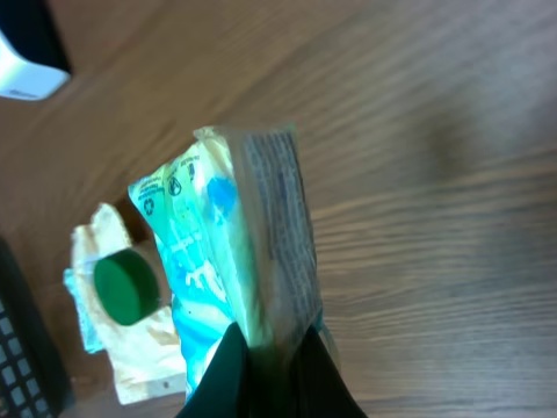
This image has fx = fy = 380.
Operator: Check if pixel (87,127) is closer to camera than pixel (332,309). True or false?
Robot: False
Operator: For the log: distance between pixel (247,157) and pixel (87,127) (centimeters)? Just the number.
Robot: 42.2
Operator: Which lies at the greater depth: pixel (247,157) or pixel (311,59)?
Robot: pixel (311,59)
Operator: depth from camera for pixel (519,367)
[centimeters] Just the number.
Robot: 24.0
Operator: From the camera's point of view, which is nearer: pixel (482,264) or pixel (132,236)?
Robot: pixel (482,264)
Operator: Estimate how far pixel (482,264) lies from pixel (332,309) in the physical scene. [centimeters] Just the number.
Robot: 12.2
